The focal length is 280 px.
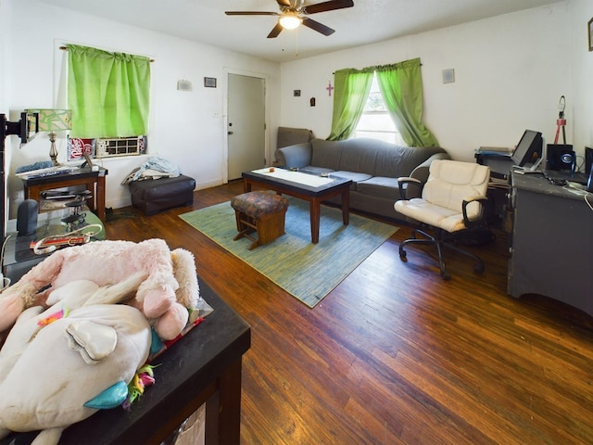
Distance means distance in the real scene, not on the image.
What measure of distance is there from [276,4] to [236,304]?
2945 millimetres

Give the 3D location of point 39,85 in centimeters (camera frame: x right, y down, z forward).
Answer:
(-279, -148, 301)

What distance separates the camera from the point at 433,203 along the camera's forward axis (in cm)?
266

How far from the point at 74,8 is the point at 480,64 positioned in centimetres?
467

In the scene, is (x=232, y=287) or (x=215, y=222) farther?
(x=215, y=222)

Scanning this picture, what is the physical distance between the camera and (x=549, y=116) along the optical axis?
2.97 meters

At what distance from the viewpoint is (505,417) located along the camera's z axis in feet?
3.93

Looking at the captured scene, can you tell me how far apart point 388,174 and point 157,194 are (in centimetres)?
309

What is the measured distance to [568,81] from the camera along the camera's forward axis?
2.81 metres

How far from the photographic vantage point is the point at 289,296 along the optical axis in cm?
201

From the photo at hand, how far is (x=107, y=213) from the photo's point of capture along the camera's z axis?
3.55m

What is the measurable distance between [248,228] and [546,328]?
2.49m

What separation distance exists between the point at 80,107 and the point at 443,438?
4401mm

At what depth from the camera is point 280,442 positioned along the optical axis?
3.63 feet

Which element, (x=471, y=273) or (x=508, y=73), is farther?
(x=508, y=73)

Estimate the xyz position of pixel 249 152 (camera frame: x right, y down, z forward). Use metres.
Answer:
(-0.92, -1.37, 5.45)

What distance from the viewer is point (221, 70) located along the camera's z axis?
460cm

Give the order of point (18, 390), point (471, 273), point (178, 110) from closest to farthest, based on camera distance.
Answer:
point (18, 390)
point (471, 273)
point (178, 110)

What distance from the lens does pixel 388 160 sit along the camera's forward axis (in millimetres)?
3893

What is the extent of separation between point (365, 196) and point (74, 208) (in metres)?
2.95

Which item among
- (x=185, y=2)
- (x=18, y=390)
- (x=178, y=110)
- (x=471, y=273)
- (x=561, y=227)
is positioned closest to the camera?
(x=18, y=390)

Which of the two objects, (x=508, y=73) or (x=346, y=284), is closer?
(x=346, y=284)

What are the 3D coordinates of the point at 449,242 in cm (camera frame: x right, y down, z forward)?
(157, 20, 285)
